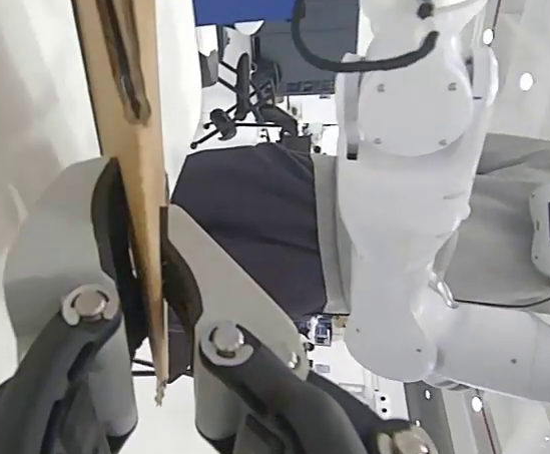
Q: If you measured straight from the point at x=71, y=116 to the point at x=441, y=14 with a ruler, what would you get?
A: 23.7 cm
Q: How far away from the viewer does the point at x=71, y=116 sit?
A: 25.8 cm
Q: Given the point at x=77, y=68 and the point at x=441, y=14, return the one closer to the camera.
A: The point at x=77, y=68
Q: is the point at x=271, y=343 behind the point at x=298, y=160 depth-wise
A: No
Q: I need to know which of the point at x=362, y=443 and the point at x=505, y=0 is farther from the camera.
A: The point at x=505, y=0
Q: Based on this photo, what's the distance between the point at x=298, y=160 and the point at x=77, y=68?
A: 67.2 cm
